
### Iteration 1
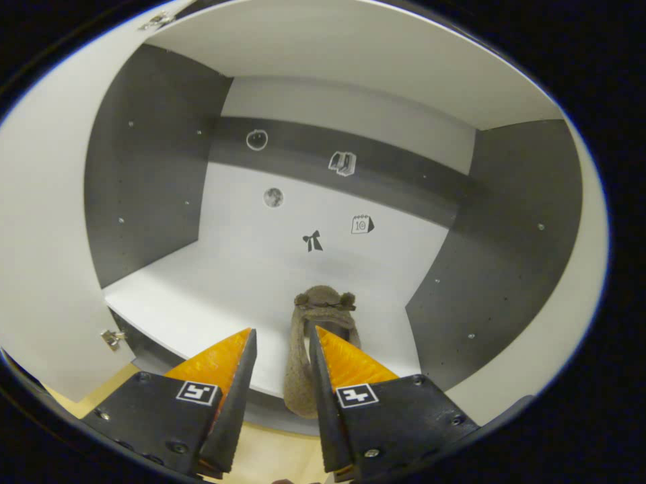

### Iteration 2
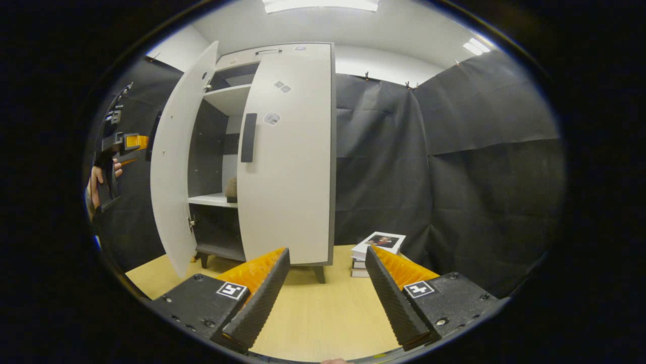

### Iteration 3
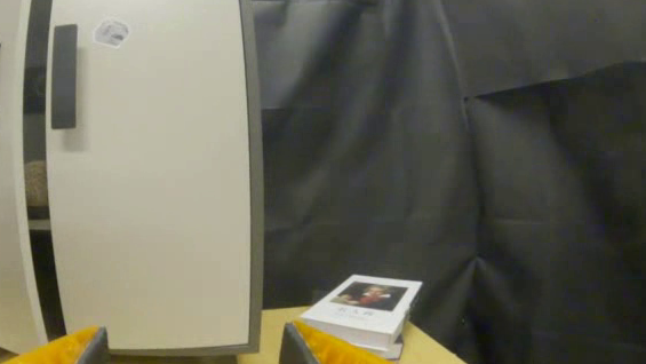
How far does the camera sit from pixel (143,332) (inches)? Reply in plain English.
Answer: Pixel (143,332) appears at a camera distance of 15.4 inches.
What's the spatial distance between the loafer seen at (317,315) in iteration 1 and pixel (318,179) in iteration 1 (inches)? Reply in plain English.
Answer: The distance of the loafer seen at (317,315) in iteration 1 from pixel (318,179) in iteration 1 is about 10.4 inches.
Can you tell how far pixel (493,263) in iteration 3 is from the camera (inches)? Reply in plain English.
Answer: Looking through the camera, pixel (493,263) in iteration 3 is about 43.1 inches away.
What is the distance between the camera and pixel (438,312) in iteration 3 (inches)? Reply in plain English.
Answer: Looking through the camera, pixel (438,312) in iteration 3 is about 46.1 inches away.
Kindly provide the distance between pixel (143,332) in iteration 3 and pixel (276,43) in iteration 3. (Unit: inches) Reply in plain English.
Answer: Straight-line distance, pixel (143,332) in iteration 3 to pixel (276,43) in iteration 3: 33.5 inches.
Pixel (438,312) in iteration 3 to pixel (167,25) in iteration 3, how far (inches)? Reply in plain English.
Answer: The actual distance between pixel (438,312) in iteration 3 and pixel (167,25) in iteration 3 is close to 48.3 inches.
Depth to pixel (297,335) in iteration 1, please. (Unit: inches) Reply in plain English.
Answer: The camera sees pixel (297,335) in iteration 1 at a depth of 7.7 inches.
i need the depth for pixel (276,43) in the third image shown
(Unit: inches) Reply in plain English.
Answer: The distance from the camera to pixel (276,43) in the third image shown is 36.6 inches.
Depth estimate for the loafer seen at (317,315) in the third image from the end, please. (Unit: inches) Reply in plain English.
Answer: The loafer seen at (317,315) in the third image from the end has a depth from the camera of 8.4 inches.
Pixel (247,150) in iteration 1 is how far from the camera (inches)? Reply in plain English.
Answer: In camera coordinates, pixel (247,150) in iteration 1 has a depth of 14.1 inches.
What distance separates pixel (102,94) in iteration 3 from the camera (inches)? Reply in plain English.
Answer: Measured from the camera, pixel (102,94) in iteration 3 is 13.7 inches away.
